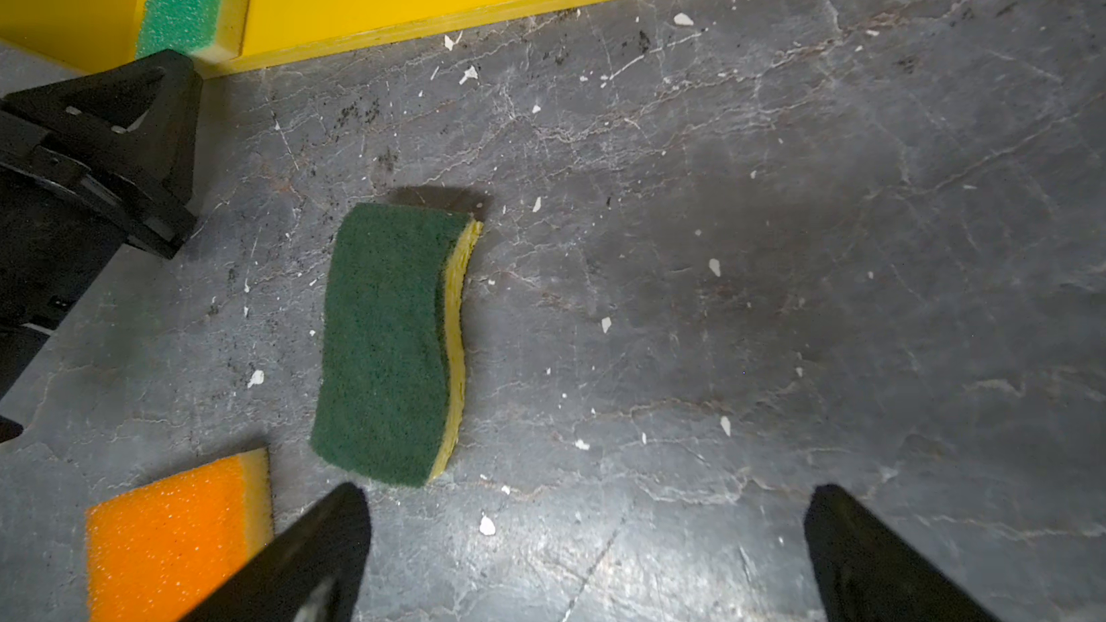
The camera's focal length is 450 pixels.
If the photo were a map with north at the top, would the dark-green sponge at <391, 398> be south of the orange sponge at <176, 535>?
no
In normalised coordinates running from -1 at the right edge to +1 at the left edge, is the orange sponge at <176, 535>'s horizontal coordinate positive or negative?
positive
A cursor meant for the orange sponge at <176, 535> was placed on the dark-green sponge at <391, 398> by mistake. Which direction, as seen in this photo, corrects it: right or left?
left
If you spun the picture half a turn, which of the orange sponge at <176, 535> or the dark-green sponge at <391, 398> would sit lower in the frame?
the dark-green sponge
